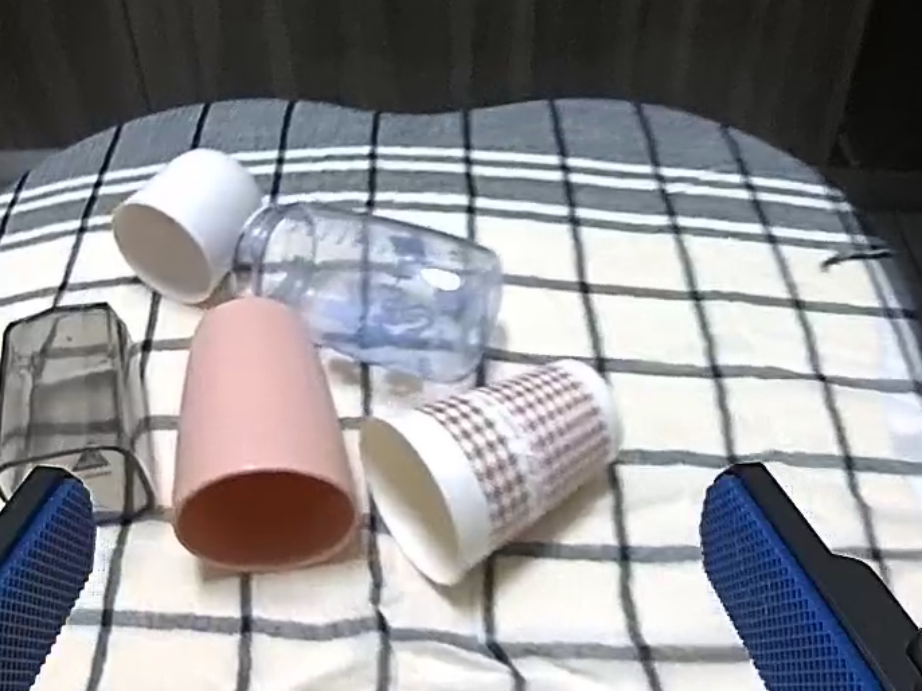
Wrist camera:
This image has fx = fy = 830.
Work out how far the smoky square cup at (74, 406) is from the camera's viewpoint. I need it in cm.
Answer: about 38.6cm
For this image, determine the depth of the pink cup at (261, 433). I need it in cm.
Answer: about 30.8cm
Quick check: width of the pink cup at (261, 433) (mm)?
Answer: about 68mm
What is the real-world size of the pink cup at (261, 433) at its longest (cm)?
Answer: about 12.1cm
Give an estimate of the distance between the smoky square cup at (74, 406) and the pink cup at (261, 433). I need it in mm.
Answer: about 134mm
